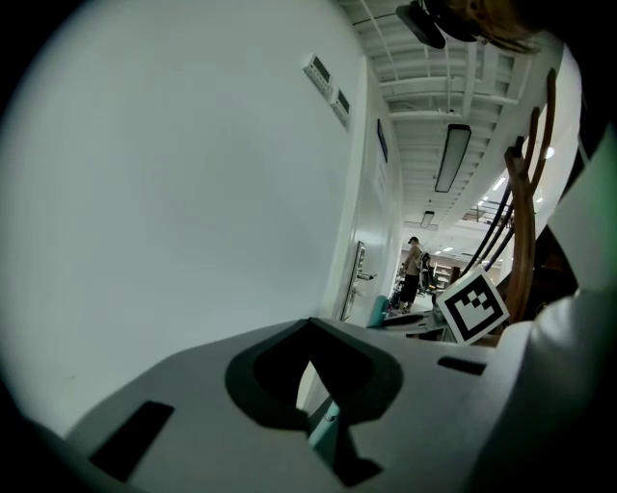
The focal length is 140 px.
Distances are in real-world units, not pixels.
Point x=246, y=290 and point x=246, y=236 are 7.7 cm apart.
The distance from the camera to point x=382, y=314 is 20.6 cm.
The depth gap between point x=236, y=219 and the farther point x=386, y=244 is 95.4 cm.
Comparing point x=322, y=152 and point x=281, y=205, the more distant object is point x=322, y=152.
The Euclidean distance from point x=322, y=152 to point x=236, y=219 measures 23.7 cm.
